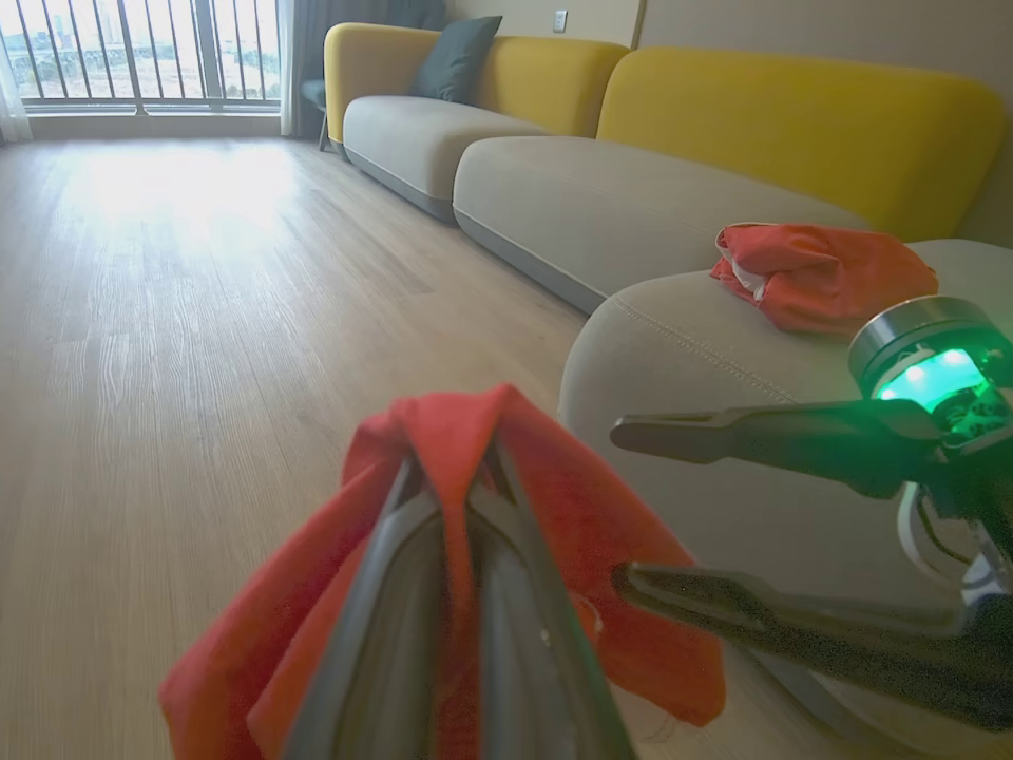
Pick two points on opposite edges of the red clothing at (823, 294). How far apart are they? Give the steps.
Physical span ≈ 11.0 cm
Edges: (820, 331), (829, 227)
Span in pixels = sqrt((829 - 820)^2 + (331 - 227)^2) = 104 px
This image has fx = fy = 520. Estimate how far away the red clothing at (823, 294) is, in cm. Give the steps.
Distance = focal length * physical span / span in pixels = 520 * 11.0 / 104 = 55.0 cm
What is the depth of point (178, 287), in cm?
137.0
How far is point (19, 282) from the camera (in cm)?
132.3
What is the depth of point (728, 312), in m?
0.596
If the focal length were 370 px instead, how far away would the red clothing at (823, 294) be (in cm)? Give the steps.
Distance = focal length * physical span / span in pixels = 370 * 11.0 / 104 = 39.1 cm
